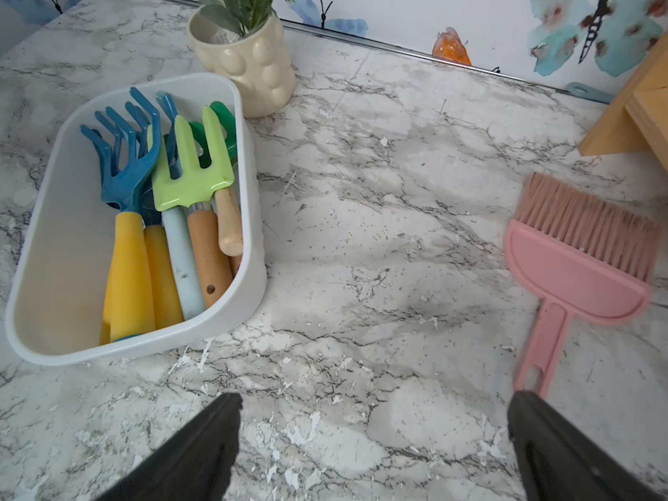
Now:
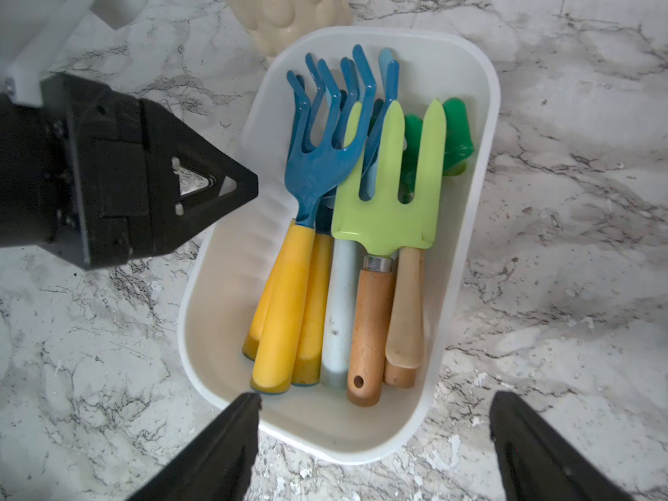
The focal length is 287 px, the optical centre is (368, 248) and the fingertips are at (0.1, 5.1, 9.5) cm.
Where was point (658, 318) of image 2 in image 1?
[481, 321]
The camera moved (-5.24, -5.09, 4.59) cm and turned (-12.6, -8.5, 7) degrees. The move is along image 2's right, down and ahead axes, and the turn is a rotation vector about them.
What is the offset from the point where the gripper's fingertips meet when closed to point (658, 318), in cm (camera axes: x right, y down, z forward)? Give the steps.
Same point in image 1: (481, 321)
Lens distortion: small
Corrected for the turn = (481, 321) rotated by (12.6, 8.5, -7) degrees = (535, 242)
Parallax in x = 535 − 658 = -123 px
Pixels from centre = 535 − 368 = 167 px
Depth = (focal length × move right − pixels from centre × move ahead) / parallax = (287 × (-5.24) − 167 × 4.59) / (-123) = (-1503.88 − 766.53) / (-123) = -2270.41 / (-123) = 18.5 cm
Right of the camera ≈ 18.8 cm
Down from the camera ≈ 4.2 cm
Offset = (right, down, depth) − fingertips = (18.8, 4.2, 18.5) − (0.1, 5.1, 9.5) = (18.7, -0.9, 9.0) cm
Would the fingertips close on that exact spot? no
